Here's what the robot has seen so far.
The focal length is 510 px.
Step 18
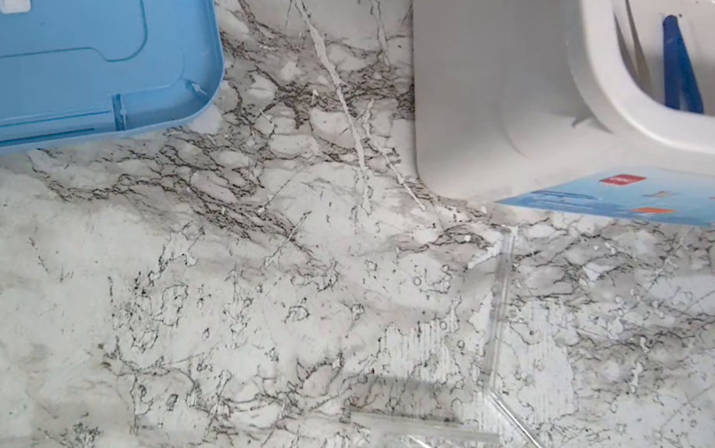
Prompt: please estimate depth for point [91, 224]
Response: Approx. 27.8 centimetres.

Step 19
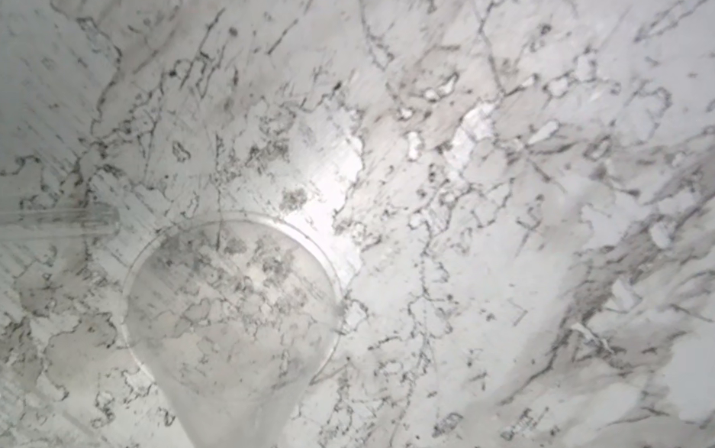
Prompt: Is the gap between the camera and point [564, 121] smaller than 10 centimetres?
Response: No.

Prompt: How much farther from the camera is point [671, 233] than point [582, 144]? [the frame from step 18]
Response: Approx. 20.1 centimetres.

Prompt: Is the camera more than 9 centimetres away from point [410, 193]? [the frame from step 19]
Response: Yes.

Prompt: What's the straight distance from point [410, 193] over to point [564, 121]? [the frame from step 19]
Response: Approx. 3.9 centimetres.

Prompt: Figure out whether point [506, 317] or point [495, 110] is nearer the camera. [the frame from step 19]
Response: Point [495, 110].

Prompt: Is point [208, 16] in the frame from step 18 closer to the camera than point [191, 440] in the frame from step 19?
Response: No.

